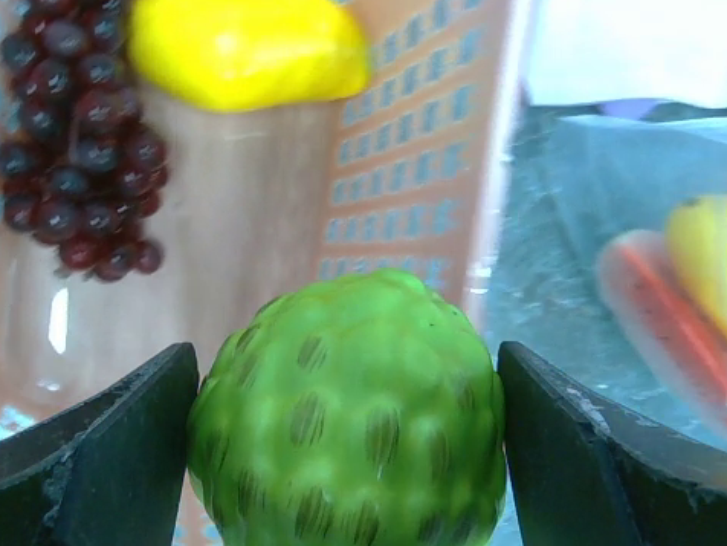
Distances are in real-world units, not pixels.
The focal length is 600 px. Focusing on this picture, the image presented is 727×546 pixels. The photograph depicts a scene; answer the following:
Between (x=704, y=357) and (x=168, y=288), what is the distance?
310mm

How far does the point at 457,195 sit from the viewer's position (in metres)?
0.219

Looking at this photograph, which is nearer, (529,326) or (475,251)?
(475,251)

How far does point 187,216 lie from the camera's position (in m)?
0.322

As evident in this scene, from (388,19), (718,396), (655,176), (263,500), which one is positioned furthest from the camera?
(655,176)

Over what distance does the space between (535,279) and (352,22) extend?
21.0 centimetres

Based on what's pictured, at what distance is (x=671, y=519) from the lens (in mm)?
67

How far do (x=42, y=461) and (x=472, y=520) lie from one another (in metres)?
0.077

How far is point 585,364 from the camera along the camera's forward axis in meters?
0.426

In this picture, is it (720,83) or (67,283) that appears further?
(720,83)

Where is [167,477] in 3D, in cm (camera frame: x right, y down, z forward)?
(-3.9, 4.1, 11.8)

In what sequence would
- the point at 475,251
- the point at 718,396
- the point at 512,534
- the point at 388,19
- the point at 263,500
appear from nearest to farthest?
the point at 263,500 → the point at 475,251 → the point at 388,19 → the point at 718,396 → the point at 512,534

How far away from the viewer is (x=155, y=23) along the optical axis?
0.273 m

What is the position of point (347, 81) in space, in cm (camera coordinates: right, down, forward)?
(-0.8, -9.6, 30.0)

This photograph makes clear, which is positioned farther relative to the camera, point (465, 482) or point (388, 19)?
point (388, 19)

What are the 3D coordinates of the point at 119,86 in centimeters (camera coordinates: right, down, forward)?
(-10.5, -8.0, 25.4)

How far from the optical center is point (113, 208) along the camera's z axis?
27.2 centimetres

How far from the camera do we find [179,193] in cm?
32.1

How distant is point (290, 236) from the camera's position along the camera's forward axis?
34.4 cm

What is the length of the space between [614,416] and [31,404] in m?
0.293

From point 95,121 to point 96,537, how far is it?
20.1cm

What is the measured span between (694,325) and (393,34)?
0.795 ft

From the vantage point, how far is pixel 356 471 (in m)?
0.103
